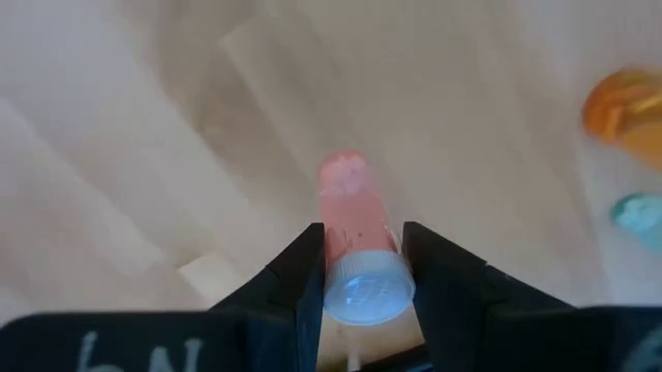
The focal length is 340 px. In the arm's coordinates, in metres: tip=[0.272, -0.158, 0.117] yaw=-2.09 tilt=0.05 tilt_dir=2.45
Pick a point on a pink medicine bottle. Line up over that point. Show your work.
Pink medicine bottle: at (350, 207)
Where the gripper would land: (362, 241)
Offset right in the image ~ -0.003 m
Offset up in the image ~ 0.010 m
Image right, in the arm's axes = (cos(yaw), sin(yaw)) = (cos(-2.09), sin(-2.09)) = (-0.496, -0.868)
Image up, in the arm's axes = (-sin(yaw), cos(yaw)) = (0.868, -0.496)
Move = offset right * image right + offset up * image up = -0.003 * (-0.496, -0.868) + 0.010 * (0.868, -0.496) = (0.010, -0.002) m
New position = tip + move = (0.272, -0.158) + (0.010, -0.002) = (0.282, -0.160) m
Length of the move = sqrt(0.010**2 + (-0.002)**2) = 0.010 m
Lined up to begin with (within 0.02 m)? 0.010 < 0.02, so yes
